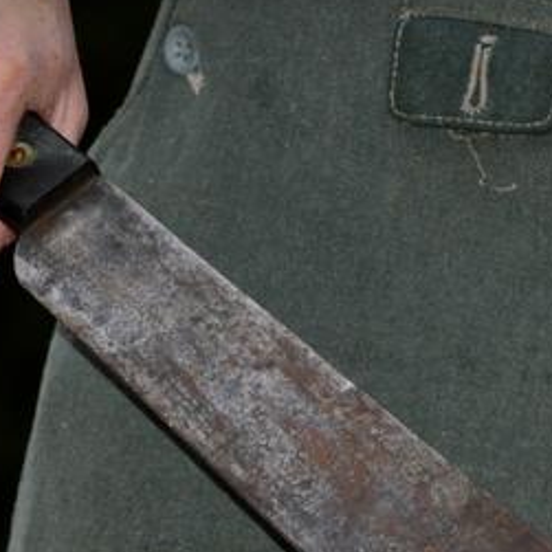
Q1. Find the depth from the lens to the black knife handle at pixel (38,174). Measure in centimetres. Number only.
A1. 86.8

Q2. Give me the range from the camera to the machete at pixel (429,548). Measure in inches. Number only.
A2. 32.5

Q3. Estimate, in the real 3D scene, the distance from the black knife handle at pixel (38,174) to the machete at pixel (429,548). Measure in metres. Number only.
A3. 0.193

